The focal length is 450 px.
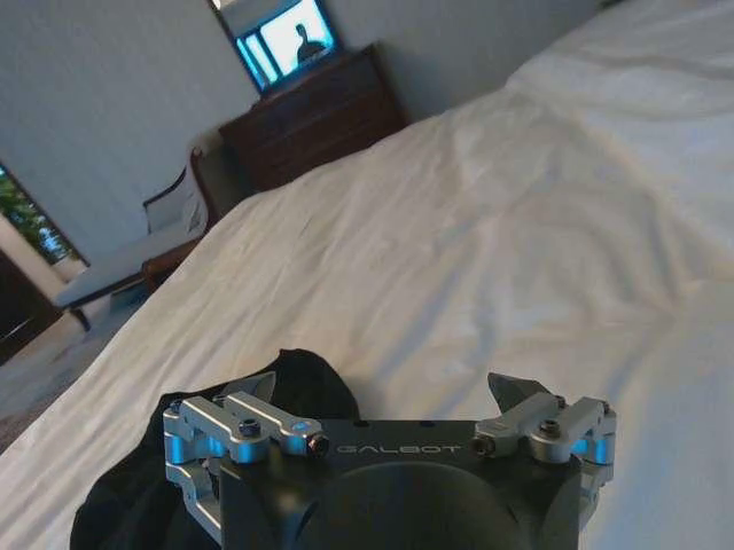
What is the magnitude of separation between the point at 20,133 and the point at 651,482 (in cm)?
462.2

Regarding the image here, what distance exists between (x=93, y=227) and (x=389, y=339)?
13.941ft

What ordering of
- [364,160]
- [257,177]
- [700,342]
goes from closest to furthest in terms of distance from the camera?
1. [700,342]
2. [364,160]
3. [257,177]

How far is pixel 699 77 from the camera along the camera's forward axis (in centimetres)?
53.7

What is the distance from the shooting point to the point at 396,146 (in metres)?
1.27

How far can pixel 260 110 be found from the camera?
2887 mm

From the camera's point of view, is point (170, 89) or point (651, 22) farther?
point (170, 89)

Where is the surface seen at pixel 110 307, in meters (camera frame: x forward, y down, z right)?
(3.918, 0.259, -2.210)

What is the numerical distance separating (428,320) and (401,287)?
0.09m

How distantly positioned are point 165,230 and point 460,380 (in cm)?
344.5

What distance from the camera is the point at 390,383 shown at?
1.560 ft

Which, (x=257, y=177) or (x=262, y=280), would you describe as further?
(x=257, y=177)

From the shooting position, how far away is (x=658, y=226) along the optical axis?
1.639ft

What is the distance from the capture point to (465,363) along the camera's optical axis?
17.91 inches

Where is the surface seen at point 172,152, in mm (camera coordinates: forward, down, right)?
(3558, -1000, -1511)

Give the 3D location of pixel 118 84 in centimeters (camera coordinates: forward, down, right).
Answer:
(332.3, -145.3, -182.0)

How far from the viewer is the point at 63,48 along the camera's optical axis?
322.8 cm

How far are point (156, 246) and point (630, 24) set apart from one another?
309.0cm

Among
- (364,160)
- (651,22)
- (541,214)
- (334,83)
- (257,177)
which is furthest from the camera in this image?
(257,177)

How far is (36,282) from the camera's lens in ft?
14.57

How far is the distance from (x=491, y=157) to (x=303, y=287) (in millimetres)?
418

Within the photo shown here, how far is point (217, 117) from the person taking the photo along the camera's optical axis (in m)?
3.38

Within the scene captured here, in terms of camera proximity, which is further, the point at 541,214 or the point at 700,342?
the point at 541,214
